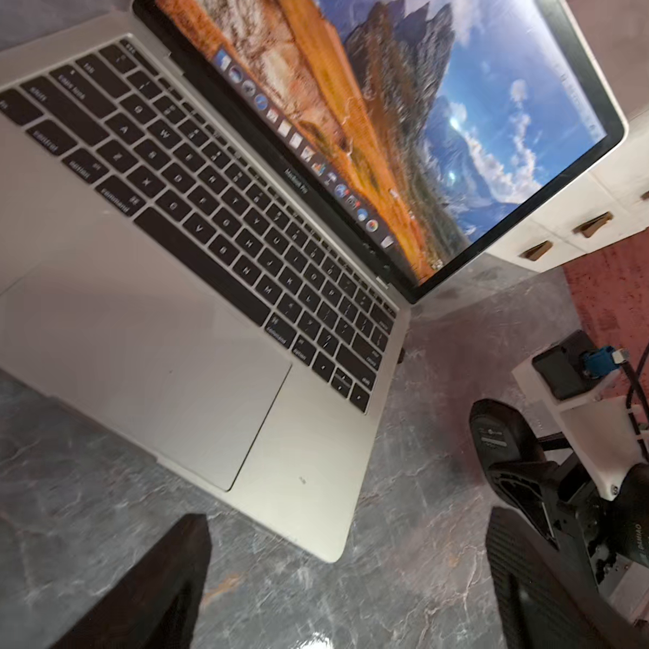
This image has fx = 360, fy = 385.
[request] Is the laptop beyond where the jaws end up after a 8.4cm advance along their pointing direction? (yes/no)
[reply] yes
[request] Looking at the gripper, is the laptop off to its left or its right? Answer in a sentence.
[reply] The lateral correction needed for the laptop is to the left.
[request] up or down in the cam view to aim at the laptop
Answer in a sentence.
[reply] Seen from the hand camera, aiming at the laptop calls for a shift up.
